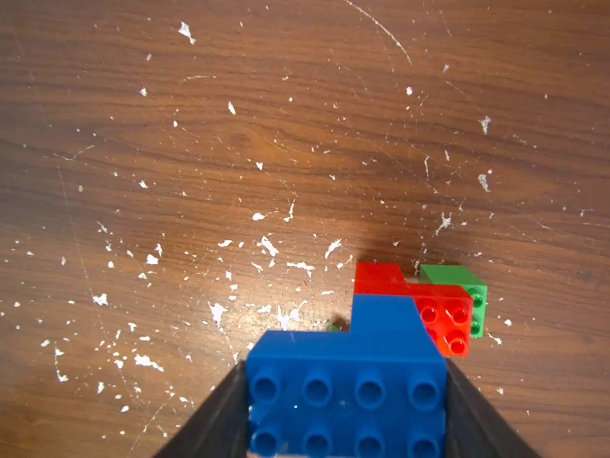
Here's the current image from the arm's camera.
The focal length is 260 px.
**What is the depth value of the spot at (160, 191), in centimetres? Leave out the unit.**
22.5

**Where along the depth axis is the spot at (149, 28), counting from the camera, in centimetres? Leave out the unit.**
21.4

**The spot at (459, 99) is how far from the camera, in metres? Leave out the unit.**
0.168

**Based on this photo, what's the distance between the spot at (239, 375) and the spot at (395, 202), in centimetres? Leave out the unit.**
14.9

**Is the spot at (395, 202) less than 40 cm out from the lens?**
yes

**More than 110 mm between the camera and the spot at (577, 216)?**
yes

